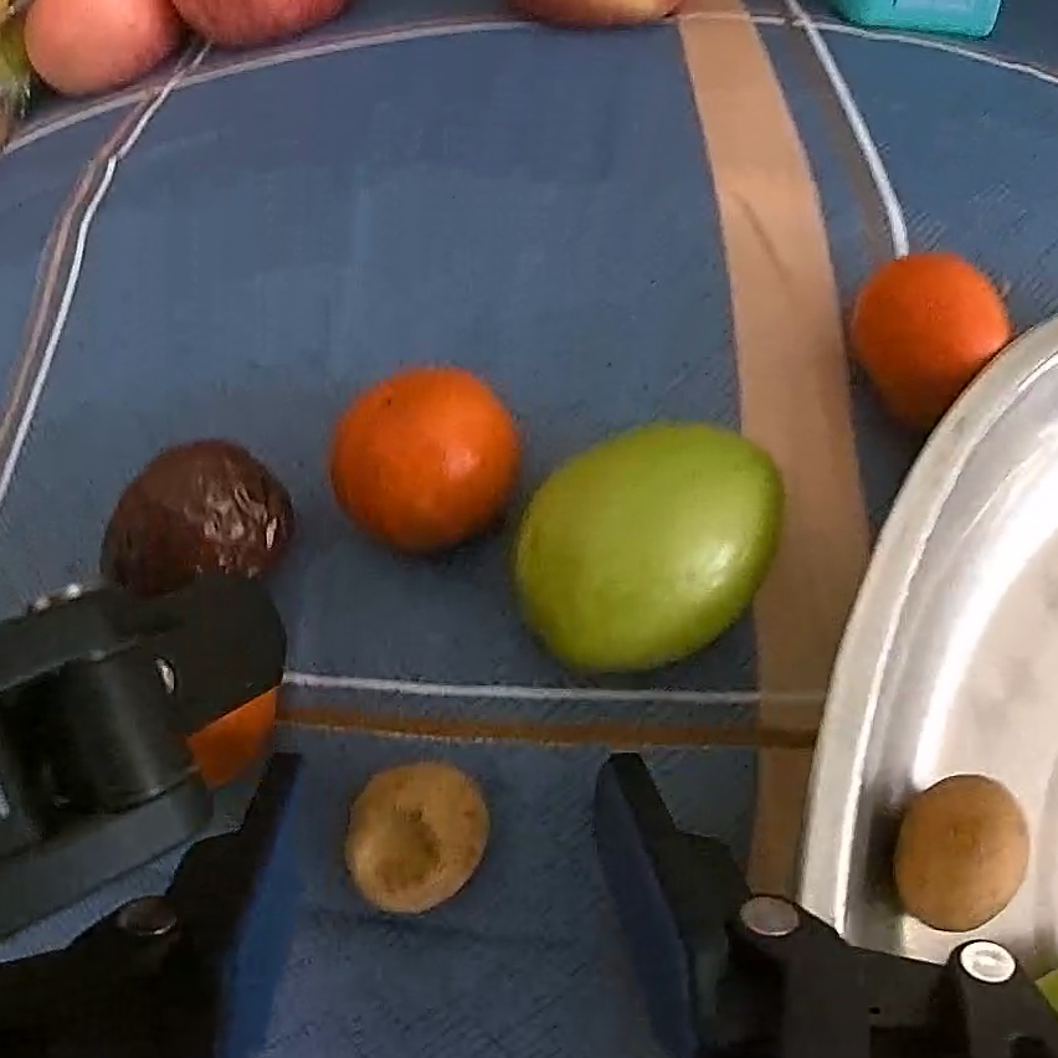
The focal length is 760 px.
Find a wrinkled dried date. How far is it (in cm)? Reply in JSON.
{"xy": [206, 506], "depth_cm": 13.9}
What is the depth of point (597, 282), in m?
0.16
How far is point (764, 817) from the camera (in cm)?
12.3
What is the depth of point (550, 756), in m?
0.14
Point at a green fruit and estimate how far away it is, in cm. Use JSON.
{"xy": [641, 550], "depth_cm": 11.4}
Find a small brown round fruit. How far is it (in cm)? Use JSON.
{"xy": [965, 842], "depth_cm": 9.6}
